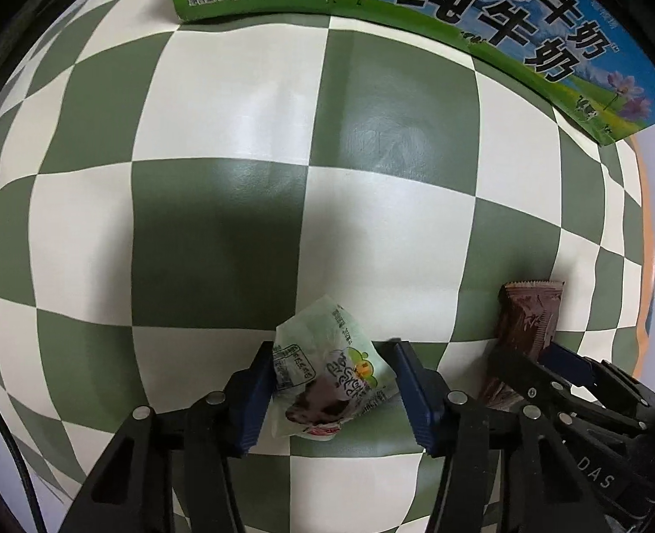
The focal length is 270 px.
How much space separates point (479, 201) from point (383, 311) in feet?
0.245

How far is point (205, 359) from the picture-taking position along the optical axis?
107 millimetres

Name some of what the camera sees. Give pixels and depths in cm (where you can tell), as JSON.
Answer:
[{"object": "crumpled pale green snack packet", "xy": [329, 373], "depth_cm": 10.2}, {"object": "green-and-white checkered cloth", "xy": [230, 114], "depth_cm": 9.0}, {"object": "brown packet", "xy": [527, 321]}]

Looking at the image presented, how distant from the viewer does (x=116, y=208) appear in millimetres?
87

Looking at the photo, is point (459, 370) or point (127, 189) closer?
point (127, 189)

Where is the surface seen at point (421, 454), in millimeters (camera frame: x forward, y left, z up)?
(140, -65, -129)

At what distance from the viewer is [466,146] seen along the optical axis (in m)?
0.110

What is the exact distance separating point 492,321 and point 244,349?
0.137 m

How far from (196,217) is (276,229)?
0.034 m

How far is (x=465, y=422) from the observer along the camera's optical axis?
0.193 feet

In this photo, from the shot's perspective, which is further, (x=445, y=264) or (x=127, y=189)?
(x=445, y=264)

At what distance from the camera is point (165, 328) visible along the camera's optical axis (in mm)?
101

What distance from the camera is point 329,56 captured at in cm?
9.1

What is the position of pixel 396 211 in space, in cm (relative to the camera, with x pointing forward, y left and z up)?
(11.1, -3.0, 2.4)

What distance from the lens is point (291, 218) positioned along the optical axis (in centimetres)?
10.5

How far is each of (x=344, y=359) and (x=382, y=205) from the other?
0.066m

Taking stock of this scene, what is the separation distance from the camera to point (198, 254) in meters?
0.099
